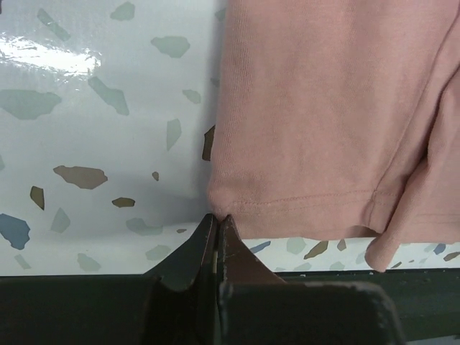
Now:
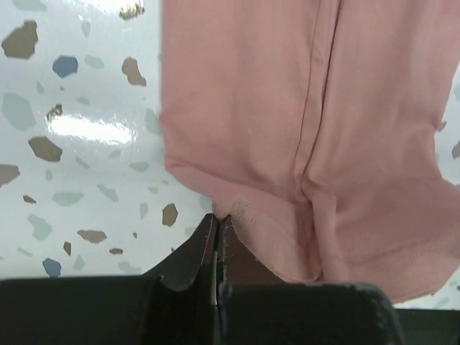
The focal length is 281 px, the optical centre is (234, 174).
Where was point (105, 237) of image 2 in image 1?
[105, 179]
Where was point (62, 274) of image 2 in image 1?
[33, 238]
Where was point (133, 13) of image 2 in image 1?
out of view
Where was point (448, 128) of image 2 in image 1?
out of view
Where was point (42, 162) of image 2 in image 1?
out of view
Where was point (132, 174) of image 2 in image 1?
[157, 61]
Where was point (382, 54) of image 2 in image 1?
out of view
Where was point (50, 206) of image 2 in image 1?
out of view
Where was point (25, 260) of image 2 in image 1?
out of view
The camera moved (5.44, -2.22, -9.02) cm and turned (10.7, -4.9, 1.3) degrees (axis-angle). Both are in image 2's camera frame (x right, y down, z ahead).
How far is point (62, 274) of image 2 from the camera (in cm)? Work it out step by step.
Same point in image 1: (33, 238)
Lens distortion: small
With the camera's turn undone = (33, 238) rotated by (-10.7, 4.9, -1.3) degrees = (58, 295)
Parallax in y = 295 - 274 = 21 px
Pixels from centre = 295 - 174 = 121 px
Depth = (focal length · move down - pixels from centre · move ahead) / parallax = (281 · (-2.22) - 121 · (-9.02)) / 21 = (-623.82 - (-1091.42)) / 21 = 467.6 / 21 = 22.3 cm
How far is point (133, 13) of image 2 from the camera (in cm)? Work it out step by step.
Same point in image 1: out of view, so can't triangulate
Depth by eye ≈ 17.2 cm
